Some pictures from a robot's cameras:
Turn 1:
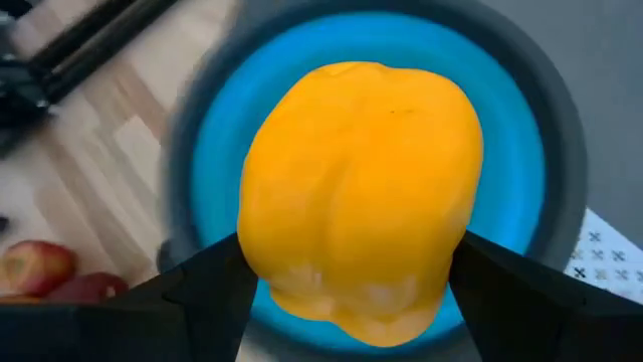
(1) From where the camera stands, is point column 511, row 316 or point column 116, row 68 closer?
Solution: point column 511, row 316
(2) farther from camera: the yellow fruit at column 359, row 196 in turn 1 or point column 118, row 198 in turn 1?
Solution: point column 118, row 198 in turn 1
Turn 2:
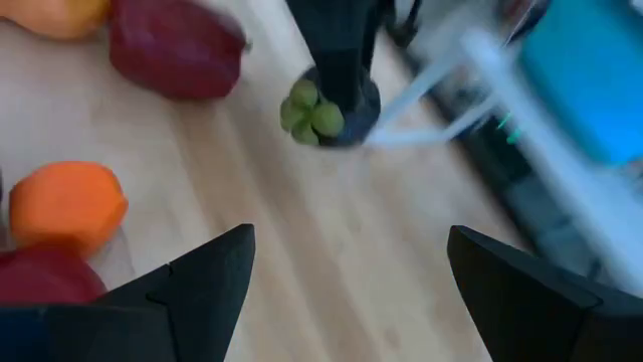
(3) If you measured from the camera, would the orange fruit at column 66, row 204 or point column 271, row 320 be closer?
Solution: orange fruit at column 66, row 204
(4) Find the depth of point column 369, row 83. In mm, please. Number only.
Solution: 214
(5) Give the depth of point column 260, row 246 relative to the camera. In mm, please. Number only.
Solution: 212
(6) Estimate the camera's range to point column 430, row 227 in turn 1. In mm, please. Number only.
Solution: 77
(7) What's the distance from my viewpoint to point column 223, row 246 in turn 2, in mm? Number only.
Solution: 86
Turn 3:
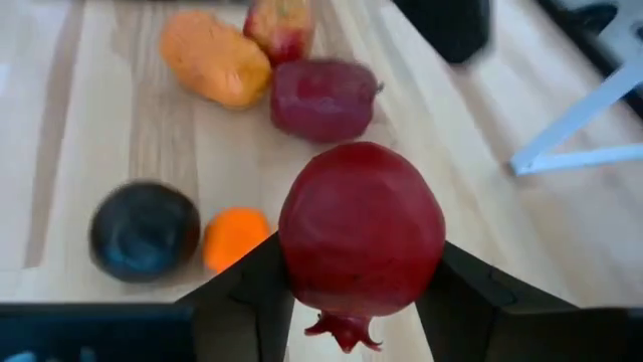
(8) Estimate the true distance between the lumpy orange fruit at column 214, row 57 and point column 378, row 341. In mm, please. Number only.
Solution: 226
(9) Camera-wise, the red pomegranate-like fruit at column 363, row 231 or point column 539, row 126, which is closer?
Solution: red pomegranate-like fruit at column 363, row 231
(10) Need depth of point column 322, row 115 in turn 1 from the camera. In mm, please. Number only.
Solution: 86
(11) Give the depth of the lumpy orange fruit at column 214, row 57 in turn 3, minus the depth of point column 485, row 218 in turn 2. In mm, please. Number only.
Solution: -184
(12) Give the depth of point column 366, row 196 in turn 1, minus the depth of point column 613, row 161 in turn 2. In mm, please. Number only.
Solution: -189
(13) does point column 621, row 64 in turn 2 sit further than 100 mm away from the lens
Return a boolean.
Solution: true
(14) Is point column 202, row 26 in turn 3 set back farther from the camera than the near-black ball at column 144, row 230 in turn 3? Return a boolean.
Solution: true
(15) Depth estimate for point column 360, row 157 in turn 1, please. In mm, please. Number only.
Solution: 81
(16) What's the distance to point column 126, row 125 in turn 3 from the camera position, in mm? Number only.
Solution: 248
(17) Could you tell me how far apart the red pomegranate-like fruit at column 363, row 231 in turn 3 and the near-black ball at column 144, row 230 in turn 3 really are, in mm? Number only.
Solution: 135
